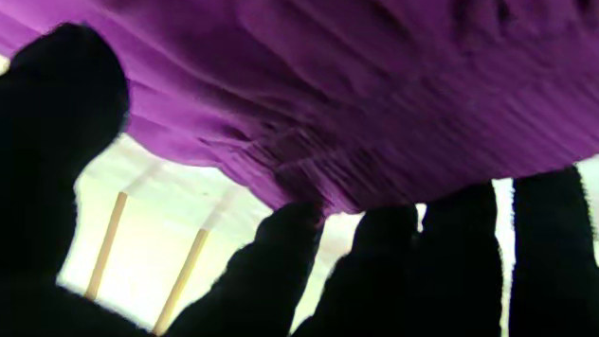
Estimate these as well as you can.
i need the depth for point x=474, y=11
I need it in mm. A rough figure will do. 95
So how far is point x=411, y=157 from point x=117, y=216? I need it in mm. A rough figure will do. 473
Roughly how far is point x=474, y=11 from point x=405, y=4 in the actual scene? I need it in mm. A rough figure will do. 13
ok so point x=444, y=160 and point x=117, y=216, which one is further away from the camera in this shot point x=117, y=216
